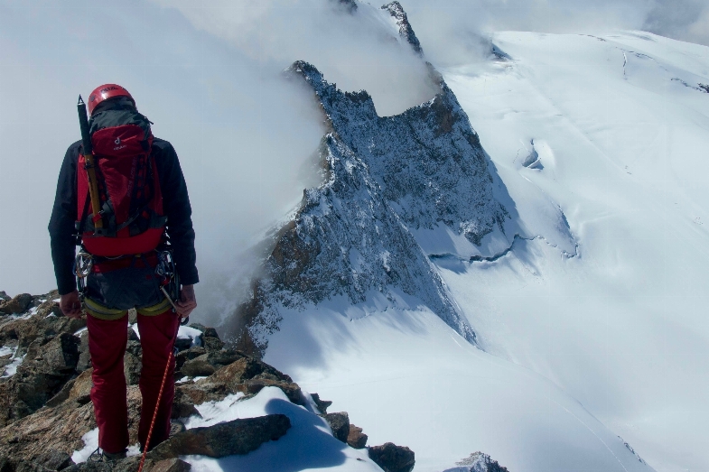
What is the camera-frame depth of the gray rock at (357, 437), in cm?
618.0
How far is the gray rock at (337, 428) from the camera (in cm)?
607.4
